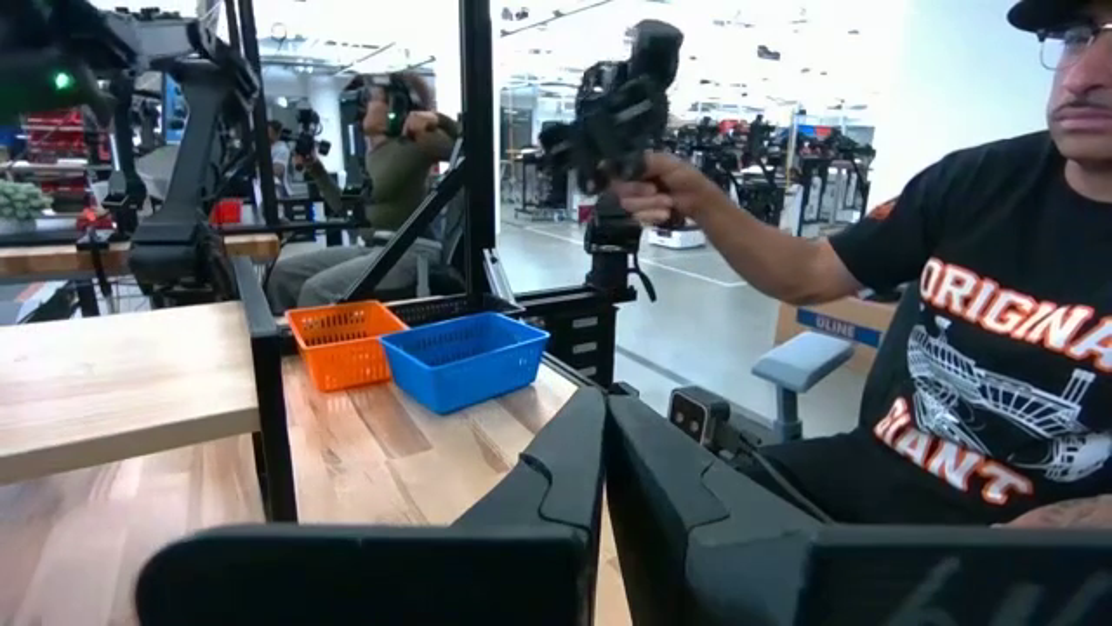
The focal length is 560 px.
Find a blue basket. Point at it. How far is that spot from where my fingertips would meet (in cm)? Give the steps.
Where the fingertips would meet: at (611, 416), depth: about 11.0 cm
Blue basket: at (464, 376), depth: about 55.7 cm
Forward = object depth - fingertip depth = 55.7 - 11.0 = 44.7 cm
Right of the fingertips: about -10.4 cm
Down from the fingertips: about 3.8 cm
Straight-line distance = sqrt(forward^2 + right^2 + down^2) = sqrt(44.7^2 + (-10.4)^2 + 3.8^2) = 46.1 cm
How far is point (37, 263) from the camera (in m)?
1.355
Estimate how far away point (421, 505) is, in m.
0.421
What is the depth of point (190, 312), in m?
0.388
